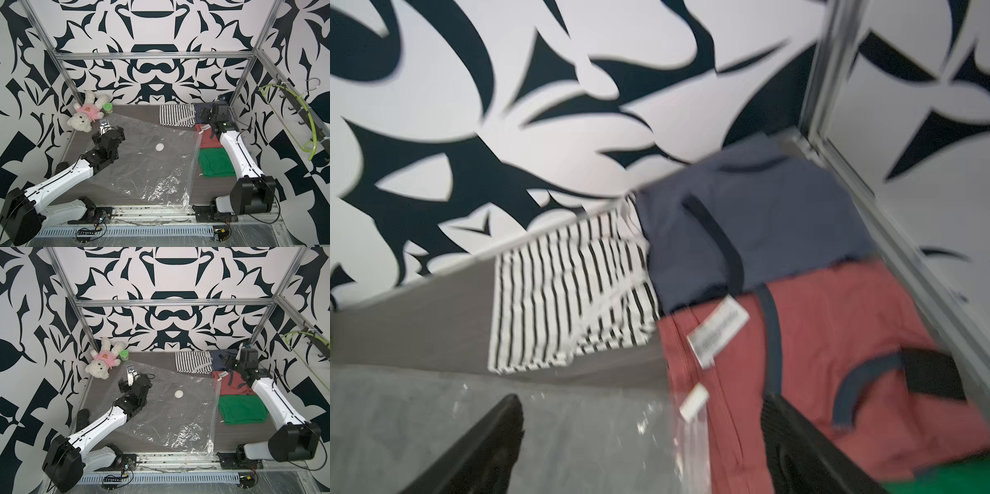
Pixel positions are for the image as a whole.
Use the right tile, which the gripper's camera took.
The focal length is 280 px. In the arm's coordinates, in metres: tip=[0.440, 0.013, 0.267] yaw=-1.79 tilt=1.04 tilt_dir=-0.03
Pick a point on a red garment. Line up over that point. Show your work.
Red garment: pixel (823, 363)
Where the gripper would land: (722, 422)
Error right in the picture ~ 0.108 m
Error up in the picture ~ 0.049 m
Picture right, in the arm's axes = (cos(yaw), sin(yaw)) = (cos(-1.79), sin(-1.79)) = (-0.217, -0.976)
Picture up, in the arm's axes = (-sin(yaw), cos(yaw)) = (0.976, -0.217)
Move = error right * picture right + error up * picture up = 0.108 * (-0.217, -0.976) + 0.049 * (0.976, -0.217) = (0.024, -0.116) m
Goal = tip + move = (0.440, 0.013) + (0.024, -0.116) = (0.464, -0.103) m
Length of the move = sqrt(0.024**2 + (-0.116)**2) = 0.118 m
Already lined up (within 0.02 m)? 0.118 >= 0.02, so no
